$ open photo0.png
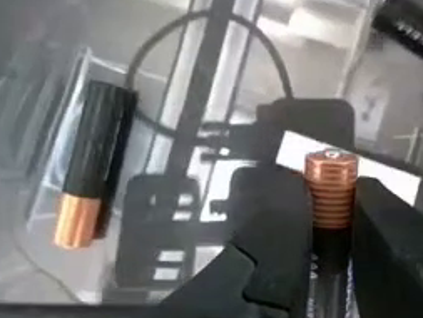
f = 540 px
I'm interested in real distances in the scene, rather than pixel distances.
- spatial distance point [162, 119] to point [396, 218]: 3.0 in
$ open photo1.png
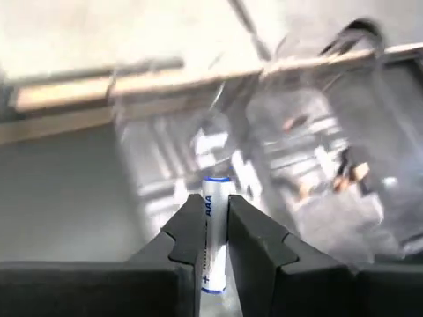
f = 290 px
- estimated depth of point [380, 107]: 20.4 in
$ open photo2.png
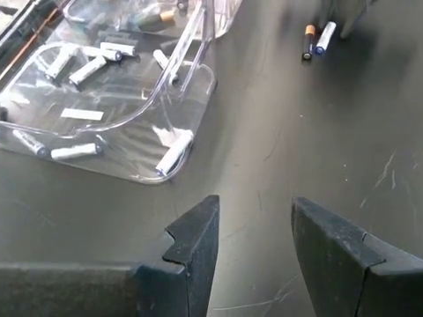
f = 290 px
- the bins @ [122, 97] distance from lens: 12.3 in
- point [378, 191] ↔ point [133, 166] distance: 8.6 in
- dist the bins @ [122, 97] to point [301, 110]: 7.4 in
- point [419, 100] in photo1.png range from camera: 22.2 in
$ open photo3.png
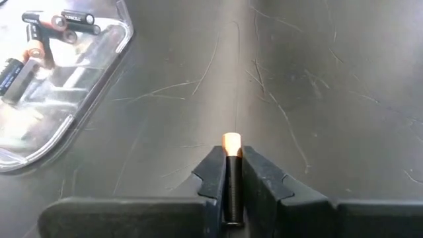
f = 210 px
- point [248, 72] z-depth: 4.6 in
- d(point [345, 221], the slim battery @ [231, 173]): 2.1 in
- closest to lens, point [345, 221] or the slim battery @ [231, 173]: Point [345, 221]
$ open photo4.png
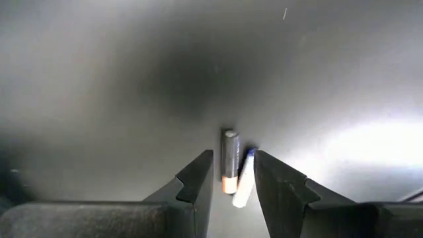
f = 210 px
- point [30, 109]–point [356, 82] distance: 8.1 in
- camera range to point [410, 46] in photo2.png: 11.6 in
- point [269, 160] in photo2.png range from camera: 10.1 in
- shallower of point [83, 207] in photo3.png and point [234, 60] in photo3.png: Point [83, 207] in photo3.png
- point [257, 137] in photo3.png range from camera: 3.8 in
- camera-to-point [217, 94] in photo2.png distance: 11.8 in
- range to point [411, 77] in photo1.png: 23.2 in
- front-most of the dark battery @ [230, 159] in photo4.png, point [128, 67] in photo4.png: Point [128, 67] in photo4.png
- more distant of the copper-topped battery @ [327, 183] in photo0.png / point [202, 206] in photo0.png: Point [202, 206] in photo0.png
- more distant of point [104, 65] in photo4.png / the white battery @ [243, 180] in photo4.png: The white battery @ [243, 180] in photo4.png
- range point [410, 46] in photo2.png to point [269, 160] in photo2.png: 8.2 in
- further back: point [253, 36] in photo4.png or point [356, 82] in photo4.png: Point [356, 82] in photo4.png
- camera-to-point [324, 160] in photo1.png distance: 16.5 in
